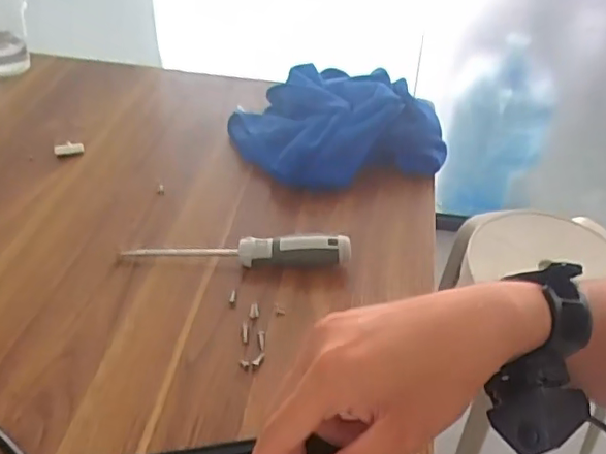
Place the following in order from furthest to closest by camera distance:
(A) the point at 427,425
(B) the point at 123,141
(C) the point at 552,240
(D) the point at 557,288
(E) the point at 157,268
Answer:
(C) the point at 552,240
(B) the point at 123,141
(E) the point at 157,268
(D) the point at 557,288
(A) the point at 427,425

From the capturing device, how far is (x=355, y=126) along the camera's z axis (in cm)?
57.2

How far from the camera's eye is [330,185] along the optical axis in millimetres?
570

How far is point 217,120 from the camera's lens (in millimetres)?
675

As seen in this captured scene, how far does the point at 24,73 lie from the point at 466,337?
696 mm

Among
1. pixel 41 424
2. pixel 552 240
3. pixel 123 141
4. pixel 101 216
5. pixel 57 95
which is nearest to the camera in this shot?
pixel 41 424

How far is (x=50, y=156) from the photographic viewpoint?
617mm

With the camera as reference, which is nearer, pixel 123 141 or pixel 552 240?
pixel 123 141

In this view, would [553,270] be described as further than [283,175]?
No

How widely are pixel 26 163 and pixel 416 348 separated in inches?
18.62

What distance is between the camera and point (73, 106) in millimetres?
692

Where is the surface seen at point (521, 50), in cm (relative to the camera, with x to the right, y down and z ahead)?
(51.5, -41.7, 137.9)

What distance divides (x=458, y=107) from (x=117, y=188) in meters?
1.055

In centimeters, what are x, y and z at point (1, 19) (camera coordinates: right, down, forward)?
(-37.8, -26.2, 78.0)

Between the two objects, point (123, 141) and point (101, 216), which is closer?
point (101, 216)

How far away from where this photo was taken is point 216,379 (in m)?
0.418

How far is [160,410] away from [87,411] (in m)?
0.046

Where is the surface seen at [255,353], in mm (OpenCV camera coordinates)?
(-33, 89, 433)

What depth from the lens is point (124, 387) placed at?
0.410 m

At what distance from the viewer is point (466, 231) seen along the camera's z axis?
97.8cm

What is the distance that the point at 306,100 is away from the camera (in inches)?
24.97

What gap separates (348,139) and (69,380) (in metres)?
0.309

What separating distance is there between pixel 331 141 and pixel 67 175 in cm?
25.9
